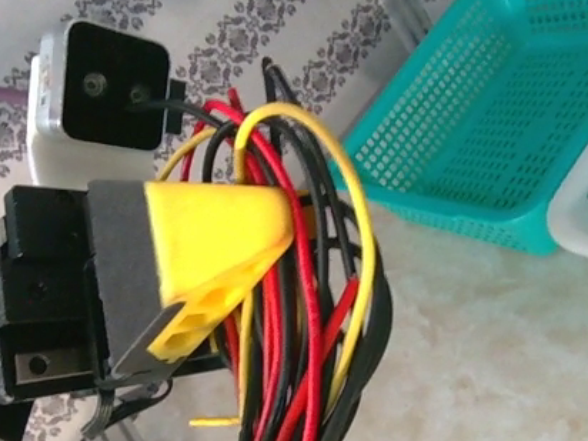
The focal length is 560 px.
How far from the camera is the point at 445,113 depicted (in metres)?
0.68

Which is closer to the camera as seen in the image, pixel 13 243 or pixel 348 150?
pixel 13 243

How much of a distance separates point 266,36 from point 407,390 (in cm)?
52.5

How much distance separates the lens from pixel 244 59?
0.79 meters

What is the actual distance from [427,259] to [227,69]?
38.4cm

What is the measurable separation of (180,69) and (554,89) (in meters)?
0.45

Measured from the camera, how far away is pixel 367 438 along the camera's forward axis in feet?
1.62

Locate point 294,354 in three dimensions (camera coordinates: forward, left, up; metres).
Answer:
(0.144, 0.000, -0.035)

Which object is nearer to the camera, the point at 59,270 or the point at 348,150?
the point at 59,270

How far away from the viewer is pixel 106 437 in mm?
733

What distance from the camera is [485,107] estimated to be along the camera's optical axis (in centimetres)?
68.3

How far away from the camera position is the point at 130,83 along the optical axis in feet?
0.69

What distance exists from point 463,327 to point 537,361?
0.255 feet

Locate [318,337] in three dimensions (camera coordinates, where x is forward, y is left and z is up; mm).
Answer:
(137, -6, -29)

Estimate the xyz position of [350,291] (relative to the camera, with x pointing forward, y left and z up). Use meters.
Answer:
(0.141, -0.014, -0.018)

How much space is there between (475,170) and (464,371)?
242 millimetres

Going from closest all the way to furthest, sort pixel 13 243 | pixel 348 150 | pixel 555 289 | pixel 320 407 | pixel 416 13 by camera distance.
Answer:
pixel 320 407 → pixel 13 243 → pixel 555 289 → pixel 348 150 → pixel 416 13

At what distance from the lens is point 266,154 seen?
150mm

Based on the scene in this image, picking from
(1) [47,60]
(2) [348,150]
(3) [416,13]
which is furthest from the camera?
(3) [416,13]

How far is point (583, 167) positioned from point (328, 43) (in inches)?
20.58

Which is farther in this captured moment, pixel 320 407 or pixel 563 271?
pixel 563 271

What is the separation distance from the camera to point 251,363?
0.502 ft

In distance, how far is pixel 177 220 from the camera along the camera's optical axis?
147mm
